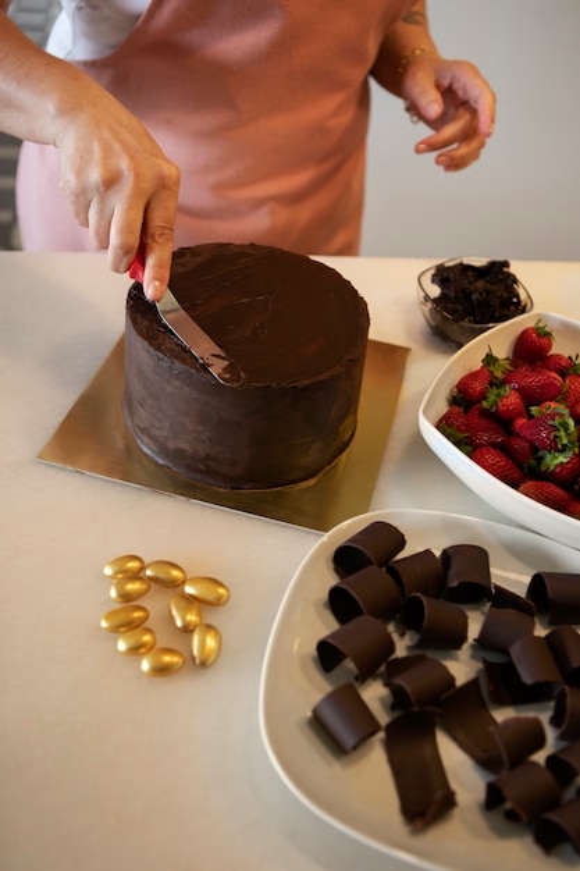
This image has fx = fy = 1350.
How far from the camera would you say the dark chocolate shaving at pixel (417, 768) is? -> 79.6 cm
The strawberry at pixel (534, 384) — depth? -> 99.7 cm
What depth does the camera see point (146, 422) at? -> 96.5 cm
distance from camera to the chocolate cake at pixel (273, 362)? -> 92.5 cm
